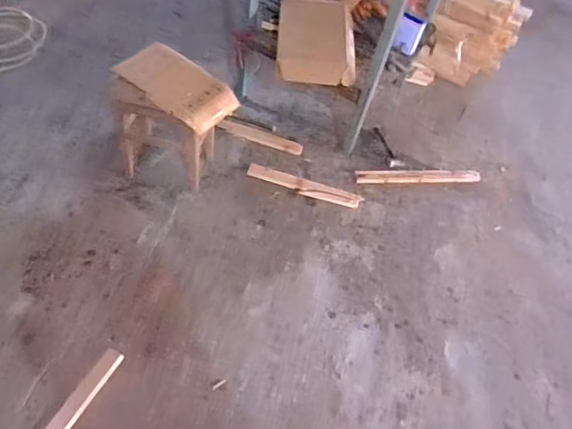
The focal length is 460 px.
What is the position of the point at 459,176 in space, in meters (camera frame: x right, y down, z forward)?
(0.694, -0.154, 1.878)

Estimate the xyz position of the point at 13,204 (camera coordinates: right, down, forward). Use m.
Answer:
(-0.929, -0.032, 1.514)

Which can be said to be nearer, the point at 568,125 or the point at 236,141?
the point at 236,141

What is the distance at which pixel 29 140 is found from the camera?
5.418 ft

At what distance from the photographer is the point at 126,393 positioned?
1242mm

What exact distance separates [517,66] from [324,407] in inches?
78.76

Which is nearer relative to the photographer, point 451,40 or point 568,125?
point 451,40

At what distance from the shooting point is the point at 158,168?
5.440 feet

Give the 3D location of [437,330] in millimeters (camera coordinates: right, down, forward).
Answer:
(483, 372, 1496)

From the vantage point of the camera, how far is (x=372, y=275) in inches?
61.90

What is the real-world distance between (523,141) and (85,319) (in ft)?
6.527

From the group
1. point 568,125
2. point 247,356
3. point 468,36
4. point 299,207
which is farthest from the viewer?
point 568,125

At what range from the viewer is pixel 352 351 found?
1.406 m

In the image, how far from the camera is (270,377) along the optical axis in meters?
1.313

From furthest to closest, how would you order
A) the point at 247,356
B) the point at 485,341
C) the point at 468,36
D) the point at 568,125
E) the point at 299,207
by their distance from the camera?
the point at 568,125 → the point at 468,36 → the point at 299,207 → the point at 485,341 → the point at 247,356

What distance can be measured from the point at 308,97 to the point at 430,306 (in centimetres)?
100.3

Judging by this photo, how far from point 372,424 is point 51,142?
4.786ft

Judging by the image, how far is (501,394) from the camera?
55.05 inches

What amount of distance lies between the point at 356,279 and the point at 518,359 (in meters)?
0.548

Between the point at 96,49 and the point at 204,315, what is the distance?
1269 millimetres

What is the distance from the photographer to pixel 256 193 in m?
1.692

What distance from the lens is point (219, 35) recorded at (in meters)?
2.124

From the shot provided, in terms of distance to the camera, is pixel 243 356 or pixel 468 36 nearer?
pixel 243 356
